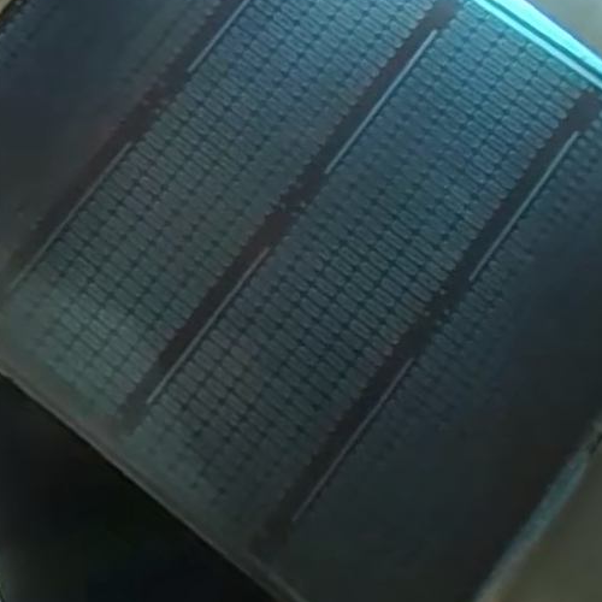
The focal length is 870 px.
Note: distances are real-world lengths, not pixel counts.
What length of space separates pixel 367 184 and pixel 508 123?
3.61 inches

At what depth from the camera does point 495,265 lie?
1.643 feet

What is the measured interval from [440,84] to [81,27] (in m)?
0.22

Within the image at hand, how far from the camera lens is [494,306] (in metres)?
0.50

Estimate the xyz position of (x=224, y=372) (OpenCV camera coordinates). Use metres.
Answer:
(-0.043, 0.040, 0.504)

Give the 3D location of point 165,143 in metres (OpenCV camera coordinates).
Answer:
(-0.081, -0.094, 0.512)

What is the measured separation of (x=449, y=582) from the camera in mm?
496

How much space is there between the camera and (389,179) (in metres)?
0.51

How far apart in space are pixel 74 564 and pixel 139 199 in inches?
19.73

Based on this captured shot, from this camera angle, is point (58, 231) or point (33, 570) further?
point (33, 570)

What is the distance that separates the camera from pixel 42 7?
0.50 meters

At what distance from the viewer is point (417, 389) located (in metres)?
0.50

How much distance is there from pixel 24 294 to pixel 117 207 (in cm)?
7.2

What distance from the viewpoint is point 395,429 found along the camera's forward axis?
0.50 meters

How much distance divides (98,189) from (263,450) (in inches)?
7.02

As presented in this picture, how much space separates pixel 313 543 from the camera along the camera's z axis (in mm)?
500

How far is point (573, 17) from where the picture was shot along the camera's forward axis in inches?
20.42

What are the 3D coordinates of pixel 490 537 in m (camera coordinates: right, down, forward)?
(0.104, 0.128, 0.497)

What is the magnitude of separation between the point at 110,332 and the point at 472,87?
0.26 metres

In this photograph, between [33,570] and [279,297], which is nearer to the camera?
[279,297]
